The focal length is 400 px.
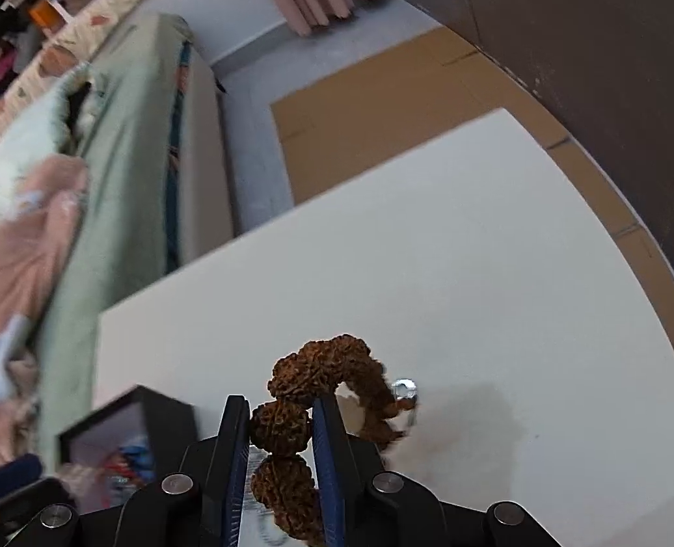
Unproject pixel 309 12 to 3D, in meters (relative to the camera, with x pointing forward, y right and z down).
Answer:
(1.323, -0.067, -1.024)

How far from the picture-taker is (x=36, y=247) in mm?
525

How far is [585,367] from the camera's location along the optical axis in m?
0.187

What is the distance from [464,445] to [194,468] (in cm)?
16.3

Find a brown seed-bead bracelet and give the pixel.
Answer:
(323, 365)

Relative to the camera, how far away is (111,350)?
351mm

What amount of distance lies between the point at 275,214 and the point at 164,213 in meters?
0.386

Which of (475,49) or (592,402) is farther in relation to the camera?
(475,49)

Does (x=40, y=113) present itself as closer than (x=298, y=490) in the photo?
No

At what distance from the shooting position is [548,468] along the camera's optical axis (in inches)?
6.74

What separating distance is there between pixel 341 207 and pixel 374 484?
0.259 metres

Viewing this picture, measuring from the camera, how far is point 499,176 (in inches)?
10.50

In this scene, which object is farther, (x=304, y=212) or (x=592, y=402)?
(x=304, y=212)

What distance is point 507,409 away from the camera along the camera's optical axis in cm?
19.7

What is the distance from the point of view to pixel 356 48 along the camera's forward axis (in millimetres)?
1291

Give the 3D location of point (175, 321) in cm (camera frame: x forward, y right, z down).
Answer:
(33.3, -14.2, 4.2)

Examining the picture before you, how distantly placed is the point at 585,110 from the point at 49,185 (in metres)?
1.046

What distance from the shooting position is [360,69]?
3.953 feet
